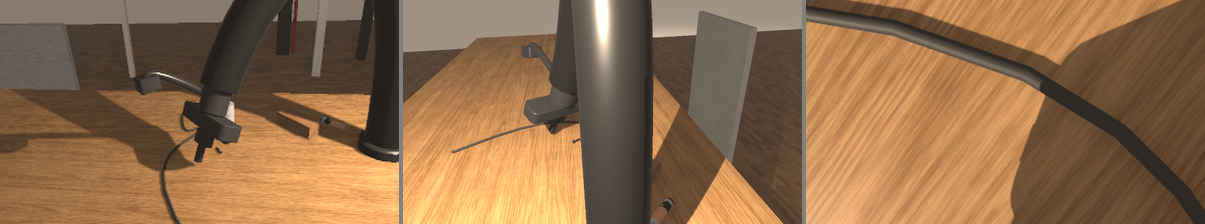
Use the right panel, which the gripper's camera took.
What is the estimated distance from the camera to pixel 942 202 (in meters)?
0.163

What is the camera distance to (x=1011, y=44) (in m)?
0.155

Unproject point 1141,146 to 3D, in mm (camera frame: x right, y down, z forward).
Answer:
(42, 11, 151)

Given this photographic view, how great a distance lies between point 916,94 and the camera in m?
0.159

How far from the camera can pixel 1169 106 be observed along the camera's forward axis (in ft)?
0.506

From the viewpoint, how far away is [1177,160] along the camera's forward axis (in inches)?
6.14

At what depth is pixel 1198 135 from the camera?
15.5cm

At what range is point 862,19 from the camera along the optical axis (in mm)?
153

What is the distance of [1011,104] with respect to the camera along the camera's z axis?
0.517 ft

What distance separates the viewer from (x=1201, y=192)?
0.157 m
